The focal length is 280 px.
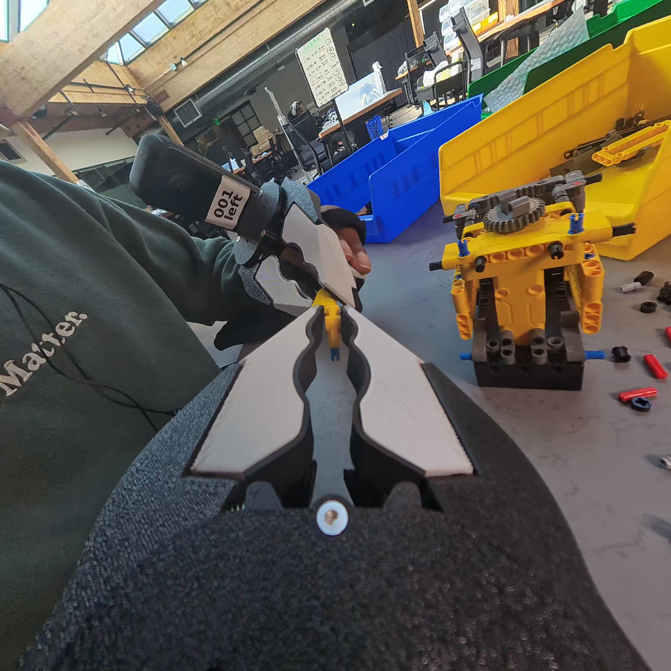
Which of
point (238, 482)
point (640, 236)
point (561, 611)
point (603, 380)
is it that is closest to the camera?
point (561, 611)

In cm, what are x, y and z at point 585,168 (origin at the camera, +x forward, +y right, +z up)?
(32.9, 29.3, 19.5)

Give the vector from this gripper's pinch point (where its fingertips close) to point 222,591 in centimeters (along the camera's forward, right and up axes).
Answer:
(-11.0, -1.7, -5.3)

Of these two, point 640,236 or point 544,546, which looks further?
point 640,236

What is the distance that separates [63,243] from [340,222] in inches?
10.30

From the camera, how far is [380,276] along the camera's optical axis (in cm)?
38.0

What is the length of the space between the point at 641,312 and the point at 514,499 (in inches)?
8.76

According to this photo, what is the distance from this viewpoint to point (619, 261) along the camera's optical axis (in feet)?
0.751

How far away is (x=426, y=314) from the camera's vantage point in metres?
0.285

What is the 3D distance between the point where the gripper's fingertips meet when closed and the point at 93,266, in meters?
0.268

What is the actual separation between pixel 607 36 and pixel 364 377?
65.9 centimetres

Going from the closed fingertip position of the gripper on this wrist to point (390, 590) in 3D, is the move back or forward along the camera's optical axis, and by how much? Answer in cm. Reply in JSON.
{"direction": "back", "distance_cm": 11.0}

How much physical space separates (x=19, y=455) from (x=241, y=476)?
0.651ft

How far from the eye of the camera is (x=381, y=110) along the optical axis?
2422 mm

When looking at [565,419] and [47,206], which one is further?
[47,206]

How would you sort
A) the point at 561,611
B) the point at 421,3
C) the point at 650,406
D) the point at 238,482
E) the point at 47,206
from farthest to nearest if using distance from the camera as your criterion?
the point at 421,3 > the point at 47,206 > the point at 650,406 > the point at 238,482 > the point at 561,611

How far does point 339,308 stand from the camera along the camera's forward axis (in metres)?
0.140

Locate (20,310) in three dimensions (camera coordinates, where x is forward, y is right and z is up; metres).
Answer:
(0.201, -0.225, 0.018)

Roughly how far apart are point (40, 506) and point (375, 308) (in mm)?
304

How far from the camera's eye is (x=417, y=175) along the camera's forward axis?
425 mm

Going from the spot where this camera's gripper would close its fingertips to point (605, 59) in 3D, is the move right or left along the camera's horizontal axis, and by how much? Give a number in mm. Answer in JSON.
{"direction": "right", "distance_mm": 326}

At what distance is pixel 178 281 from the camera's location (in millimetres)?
391

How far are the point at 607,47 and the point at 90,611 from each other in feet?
1.987

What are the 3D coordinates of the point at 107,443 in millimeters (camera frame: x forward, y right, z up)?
(205, -166, -79)

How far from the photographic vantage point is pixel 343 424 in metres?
0.230

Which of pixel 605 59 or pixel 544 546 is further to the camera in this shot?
pixel 605 59

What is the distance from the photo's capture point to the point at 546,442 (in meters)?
0.161
